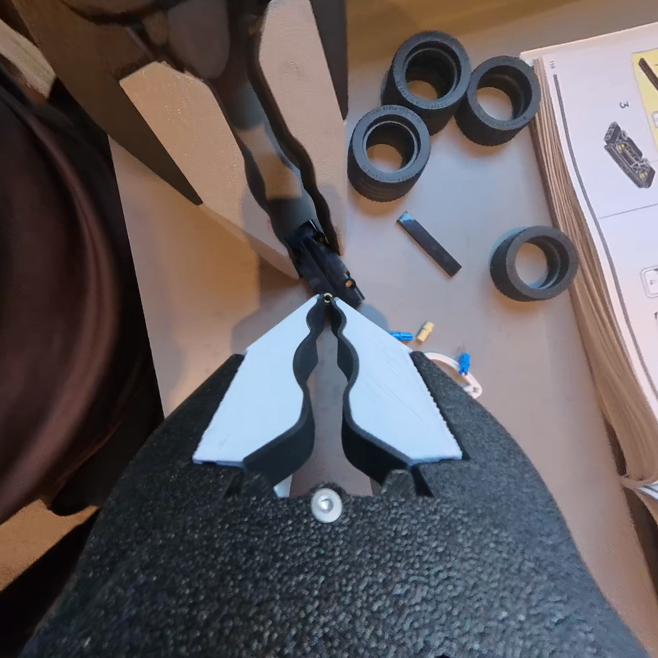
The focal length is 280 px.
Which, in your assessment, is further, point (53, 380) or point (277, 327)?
point (53, 380)

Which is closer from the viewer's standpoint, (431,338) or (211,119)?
(211,119)

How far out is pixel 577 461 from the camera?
0.171 meters

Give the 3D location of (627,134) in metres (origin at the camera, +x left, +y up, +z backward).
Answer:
(-0.170, 0.111, -0.157)

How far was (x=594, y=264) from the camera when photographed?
0.154 m

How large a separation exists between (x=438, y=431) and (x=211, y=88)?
131mm

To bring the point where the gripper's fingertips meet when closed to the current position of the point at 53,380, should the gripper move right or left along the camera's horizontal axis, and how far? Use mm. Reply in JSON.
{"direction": "left", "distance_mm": 165}

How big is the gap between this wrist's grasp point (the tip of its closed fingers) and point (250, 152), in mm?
103

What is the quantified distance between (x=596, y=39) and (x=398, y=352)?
9.48 inches

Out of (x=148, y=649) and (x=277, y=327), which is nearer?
(x=148, y=649)

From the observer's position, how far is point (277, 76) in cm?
10.0

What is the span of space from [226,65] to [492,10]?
0.172m

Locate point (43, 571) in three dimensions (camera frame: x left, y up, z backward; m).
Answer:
(0.280, -0.239, -0.271)

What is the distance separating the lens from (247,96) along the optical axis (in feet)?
0.545

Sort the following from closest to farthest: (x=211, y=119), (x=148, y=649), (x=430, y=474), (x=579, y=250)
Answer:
(x=148, y=649) < (x=430, y=474) < (x=211, y=119) < (x=579, y=250)

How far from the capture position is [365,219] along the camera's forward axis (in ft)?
0.552

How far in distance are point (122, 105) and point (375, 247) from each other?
0.126 m

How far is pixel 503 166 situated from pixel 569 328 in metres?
0.107

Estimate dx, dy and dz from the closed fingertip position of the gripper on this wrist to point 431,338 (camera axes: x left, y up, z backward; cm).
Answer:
(-6.3, -2.0, -1.7)

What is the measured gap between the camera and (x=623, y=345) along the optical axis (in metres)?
0.148

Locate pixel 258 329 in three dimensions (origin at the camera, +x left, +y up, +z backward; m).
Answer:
(0.043, 0.000, -0.168)

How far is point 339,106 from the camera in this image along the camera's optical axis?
113 mm

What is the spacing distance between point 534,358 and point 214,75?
222mm

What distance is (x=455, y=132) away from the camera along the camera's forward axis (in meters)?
0.169

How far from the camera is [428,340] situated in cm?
17.0

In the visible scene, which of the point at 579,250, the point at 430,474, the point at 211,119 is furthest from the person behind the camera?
the point at 579,250

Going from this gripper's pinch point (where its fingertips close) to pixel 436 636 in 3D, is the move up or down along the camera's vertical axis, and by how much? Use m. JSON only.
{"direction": "down", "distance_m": 0.056}
